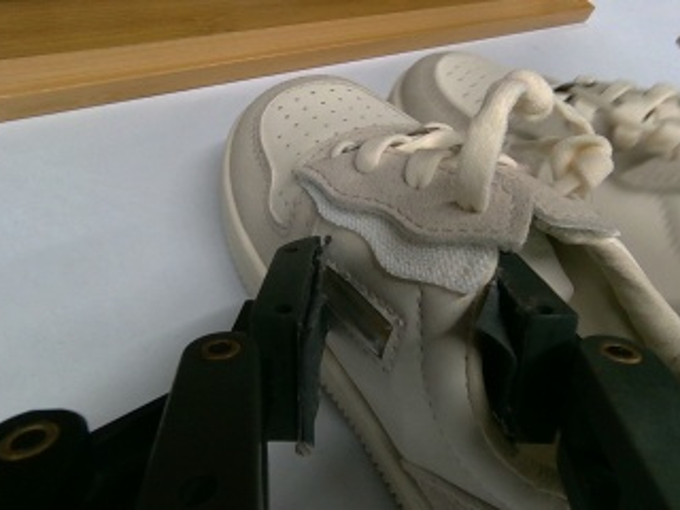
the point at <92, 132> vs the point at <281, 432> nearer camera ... point at <281, 432>
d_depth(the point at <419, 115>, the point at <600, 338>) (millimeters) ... 101
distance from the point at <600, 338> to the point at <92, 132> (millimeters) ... 171
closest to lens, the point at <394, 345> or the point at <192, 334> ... point at <394, 345>
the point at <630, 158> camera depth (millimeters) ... 117
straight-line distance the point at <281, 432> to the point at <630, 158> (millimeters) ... 109
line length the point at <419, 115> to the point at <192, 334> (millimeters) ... 110
